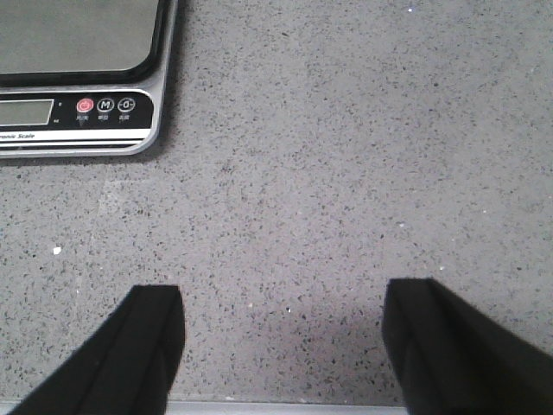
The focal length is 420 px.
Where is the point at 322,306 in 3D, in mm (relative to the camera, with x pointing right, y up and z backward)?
(29, -65, -254)

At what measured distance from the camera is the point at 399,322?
96 millimetres

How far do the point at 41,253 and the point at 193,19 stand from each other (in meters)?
0.224

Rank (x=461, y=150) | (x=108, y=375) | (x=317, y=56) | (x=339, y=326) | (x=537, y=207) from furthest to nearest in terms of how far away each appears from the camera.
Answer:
1. (x=317, y=56)
2. (x=461, y=150)
3. (x=537, y=207)
4. (x=339, y=326)
5. (x=108, y=375)

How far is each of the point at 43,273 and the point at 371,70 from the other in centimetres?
27.3

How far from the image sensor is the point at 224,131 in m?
0.313

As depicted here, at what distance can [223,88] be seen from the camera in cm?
33.1

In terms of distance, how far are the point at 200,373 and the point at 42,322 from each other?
10.1 cm

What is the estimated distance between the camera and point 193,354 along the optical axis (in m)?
0.245

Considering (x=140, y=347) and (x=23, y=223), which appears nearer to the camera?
(x=140, y=347)

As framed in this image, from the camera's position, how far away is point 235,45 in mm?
351

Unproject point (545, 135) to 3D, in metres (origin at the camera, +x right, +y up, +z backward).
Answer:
(0.190, 0.043, -0.300)

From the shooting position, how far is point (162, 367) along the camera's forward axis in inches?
3.44

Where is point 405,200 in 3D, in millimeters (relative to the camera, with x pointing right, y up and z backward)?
(87, -2, -283)

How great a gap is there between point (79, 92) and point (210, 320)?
0.187 m

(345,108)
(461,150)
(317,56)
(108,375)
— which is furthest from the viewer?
(317,56)

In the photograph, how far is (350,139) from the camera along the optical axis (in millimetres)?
306

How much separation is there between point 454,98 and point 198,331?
0.244 m

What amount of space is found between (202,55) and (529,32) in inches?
10.37

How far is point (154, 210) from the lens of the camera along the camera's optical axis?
28.7 centimetres

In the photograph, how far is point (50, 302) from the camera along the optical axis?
0.860ft

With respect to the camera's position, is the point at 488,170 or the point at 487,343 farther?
the point at 488,170

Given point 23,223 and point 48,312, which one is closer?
point 48,312
